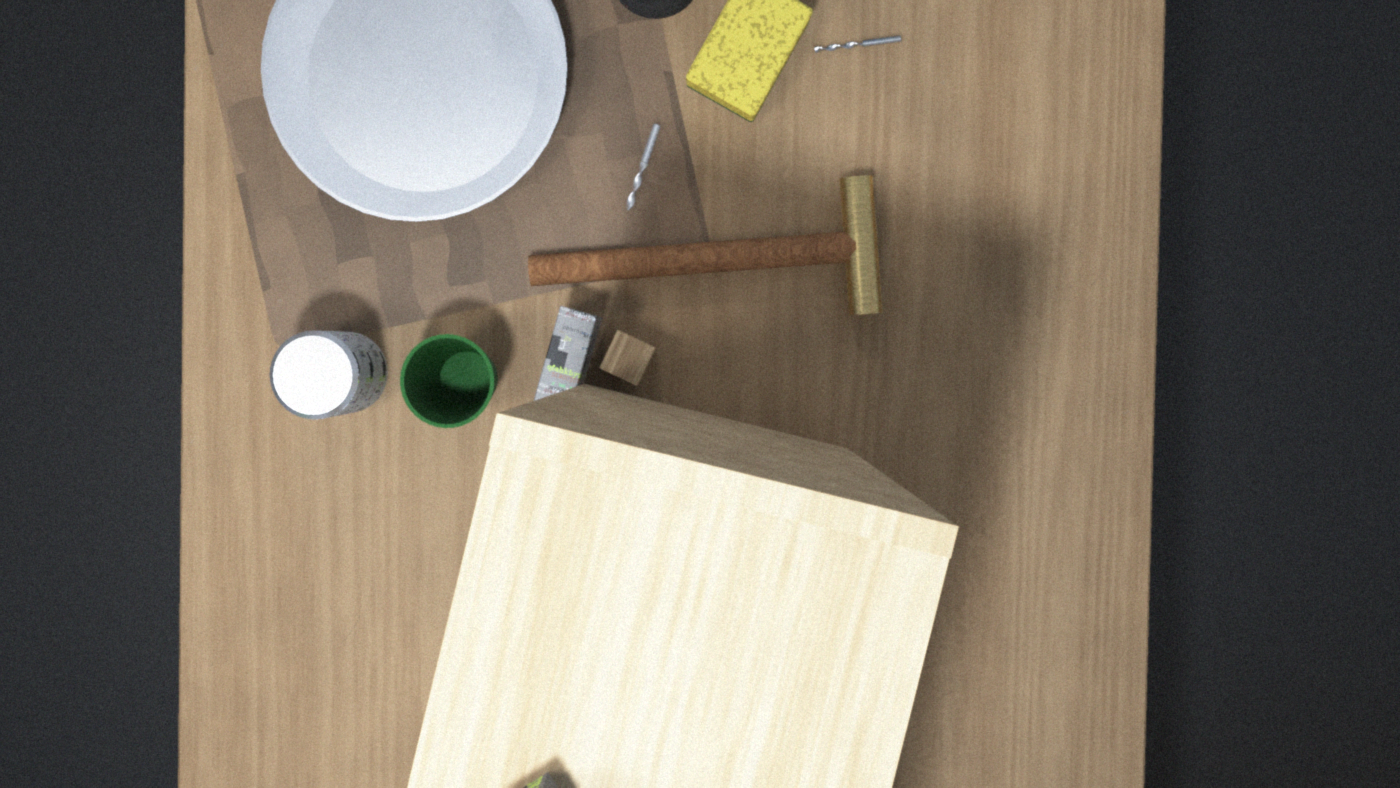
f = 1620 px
(1) Is the block @ column 627, row 357 more than 0.54 metres from where the picture was taken? Return a boolean.
Solution: True
(2) Looking at this photo, what's the depth of the box @ column 568, row 352?
Solution: Approximately 1.25 metres.
(3) Is distance camera to the cup @ column 447, row 381 smaller than 3 metres? Return a boolean.
Solution: True
(4) How far back from the lens is the hammer @ column 742, row 254?
Solution: Approximately 1.29 metres.
